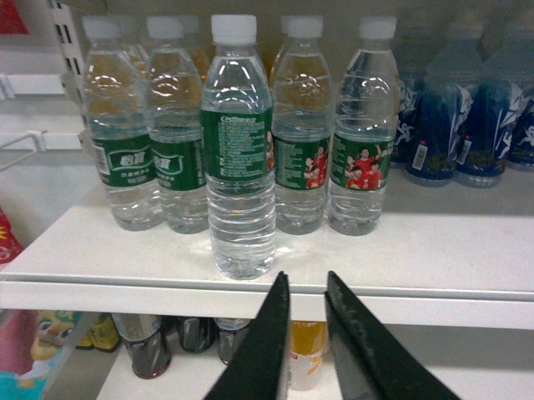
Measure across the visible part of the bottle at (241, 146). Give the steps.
Actual size ≈ 5.3 cm
Edges: (203, 148), (270, 145)
Size in the image = √((270 − 203)² + (148 − 145)²) = 67 px
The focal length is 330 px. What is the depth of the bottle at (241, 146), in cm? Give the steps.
Distance from the camera = focal length × actual size / size in the image = 330 × 5.3 / 67 = 26.1 cm
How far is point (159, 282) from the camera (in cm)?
33.0
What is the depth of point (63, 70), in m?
0.56
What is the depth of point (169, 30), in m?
0.29
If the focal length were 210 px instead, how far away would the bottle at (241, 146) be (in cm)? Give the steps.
Distance from the camera = focal length × actual size / size in the image = 210 × 5.3 / 67 = 16.6 cm
